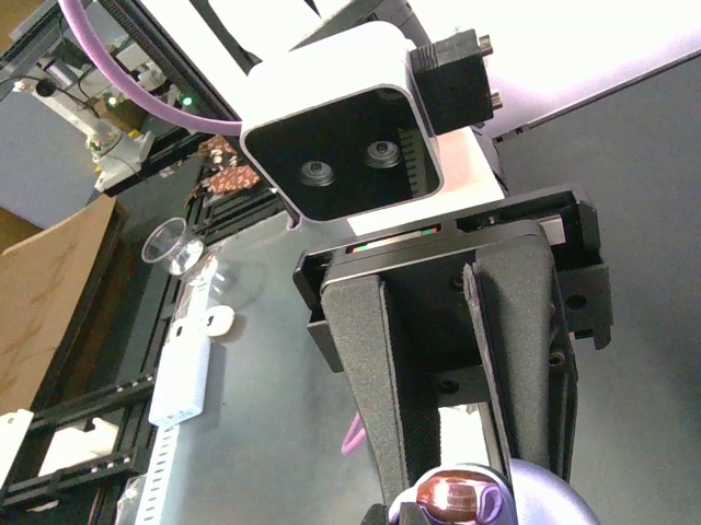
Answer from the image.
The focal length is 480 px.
### When you look at this photo, can you tell me which of the two, the spot at (592, 77) or the spot at (25, 299), is positioned farther away from the camera that took it?
A: the spot at (592, 77)
B: the spot at (25, 299)
B: the spot at (25, 299)

### Please tell me the depth of the spot at (104, 330) as seen from the camera.
A: 753.2 centimeters
B: 422.9 centimeters
C: 1341.6 centimeters
D: 237.4 centimeters
D: 237.4 centimeters

### How much distance separates the camera from the spot at (588, 298)?
A: 15.3 centimeters
B: 93.1 centimeters
C: 51.0 centimeters
D: 27.9 centimeters
A: 15.3 centimeters

### Find the distance between the spot at (295, 124) and the spot at (25, 299).
A: 298.1 centimeters
B: 163.0 centimeters
A: 298.1 centimeters

### The spot at (295, 124): less than 4.9 centimeters from camera?
A: No
B: Yes
A: No

